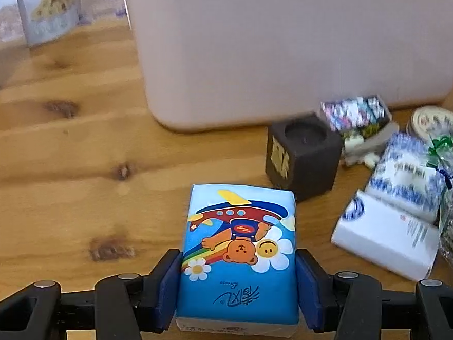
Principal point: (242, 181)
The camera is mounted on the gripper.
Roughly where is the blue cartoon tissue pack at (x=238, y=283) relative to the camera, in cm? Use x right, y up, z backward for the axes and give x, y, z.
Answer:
(0.0, -4.0, -12.7)
